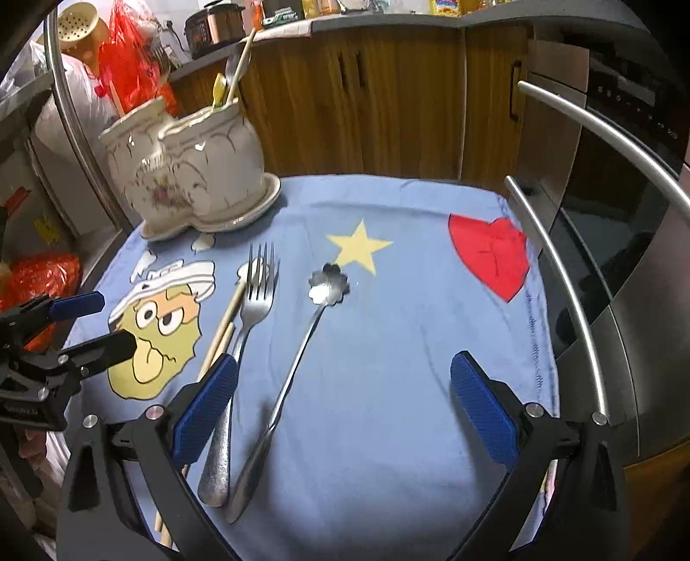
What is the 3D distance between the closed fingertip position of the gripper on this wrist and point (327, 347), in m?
0.03

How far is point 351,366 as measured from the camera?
0.14 meters

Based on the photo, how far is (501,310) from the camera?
14.7 cm

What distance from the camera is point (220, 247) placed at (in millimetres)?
235

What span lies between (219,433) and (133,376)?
3.90 inches

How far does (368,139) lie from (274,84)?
43.6cm

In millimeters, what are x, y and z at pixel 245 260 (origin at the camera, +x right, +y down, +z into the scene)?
(-83, -20, 217)

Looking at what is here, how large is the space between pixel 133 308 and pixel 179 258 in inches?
2.82

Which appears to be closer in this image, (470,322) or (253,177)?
(470,322)

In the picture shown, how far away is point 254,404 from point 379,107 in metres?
1.02

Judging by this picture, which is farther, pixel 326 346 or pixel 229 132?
pixel 229 132

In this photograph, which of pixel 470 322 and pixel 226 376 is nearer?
pixel 226 376

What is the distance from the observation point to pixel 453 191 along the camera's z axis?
237 millimetres

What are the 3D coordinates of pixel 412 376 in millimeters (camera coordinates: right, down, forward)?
(38, 50, 133)

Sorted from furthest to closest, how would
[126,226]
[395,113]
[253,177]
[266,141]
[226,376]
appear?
1. [266,141]
2. [395,113]
3. [126,226]
4. [253,177]
5. [226,376]

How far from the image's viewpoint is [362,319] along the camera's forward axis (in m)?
0.16

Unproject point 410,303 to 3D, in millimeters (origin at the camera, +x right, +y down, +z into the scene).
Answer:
(44, 12, 164)

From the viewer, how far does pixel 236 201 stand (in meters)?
0.21

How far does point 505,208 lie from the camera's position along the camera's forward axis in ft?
0.71

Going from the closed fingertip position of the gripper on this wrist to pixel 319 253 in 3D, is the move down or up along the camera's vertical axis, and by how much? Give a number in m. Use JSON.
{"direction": "up", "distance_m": 0.060}

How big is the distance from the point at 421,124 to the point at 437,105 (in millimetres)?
106

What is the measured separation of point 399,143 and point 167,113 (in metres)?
0.93

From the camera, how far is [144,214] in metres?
0.22

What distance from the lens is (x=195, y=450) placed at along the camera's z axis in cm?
6.1

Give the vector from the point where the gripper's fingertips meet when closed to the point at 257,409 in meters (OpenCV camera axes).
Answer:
(-0.048, 0.034, 0.003)

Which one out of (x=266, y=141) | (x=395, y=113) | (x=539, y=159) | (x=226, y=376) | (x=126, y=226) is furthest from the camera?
(x=266, y=141)

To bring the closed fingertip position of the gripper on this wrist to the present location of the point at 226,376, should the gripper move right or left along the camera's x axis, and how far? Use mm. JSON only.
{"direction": "left", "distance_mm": 47}
